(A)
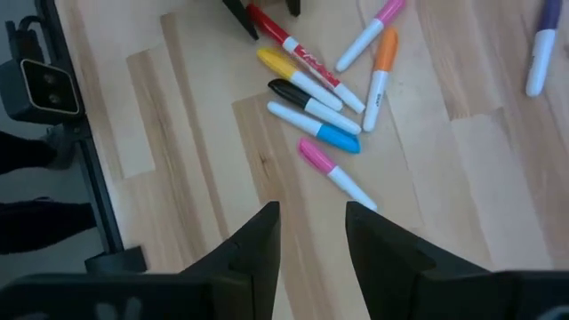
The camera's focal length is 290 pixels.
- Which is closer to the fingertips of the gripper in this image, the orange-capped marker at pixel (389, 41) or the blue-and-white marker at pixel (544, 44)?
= orange-capped marker
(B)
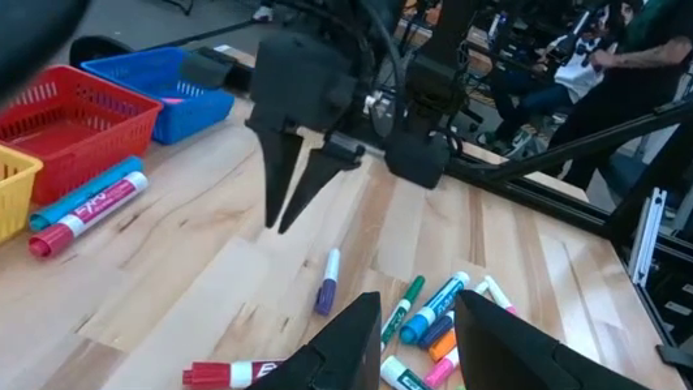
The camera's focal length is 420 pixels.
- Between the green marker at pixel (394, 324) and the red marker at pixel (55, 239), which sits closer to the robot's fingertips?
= green marker
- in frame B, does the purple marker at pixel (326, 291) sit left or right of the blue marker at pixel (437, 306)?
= left
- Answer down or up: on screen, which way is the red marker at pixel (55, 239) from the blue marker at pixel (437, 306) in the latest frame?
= up
